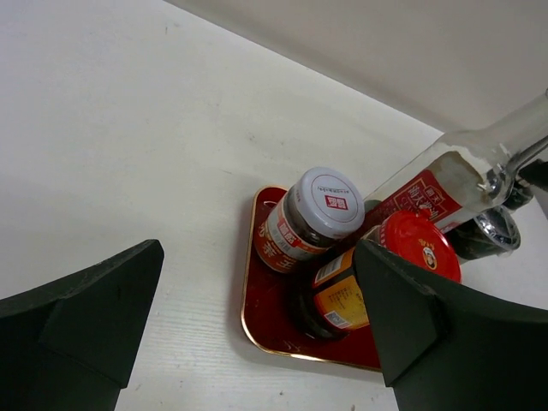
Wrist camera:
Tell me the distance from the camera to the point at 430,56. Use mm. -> 563 millimeters
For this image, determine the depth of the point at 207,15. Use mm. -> 516 millimeters
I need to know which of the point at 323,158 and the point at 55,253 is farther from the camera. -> the point at 323,158
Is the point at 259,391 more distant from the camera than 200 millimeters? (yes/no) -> yes
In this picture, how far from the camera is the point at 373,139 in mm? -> 530 millimeters
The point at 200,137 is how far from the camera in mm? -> 368 millimeters
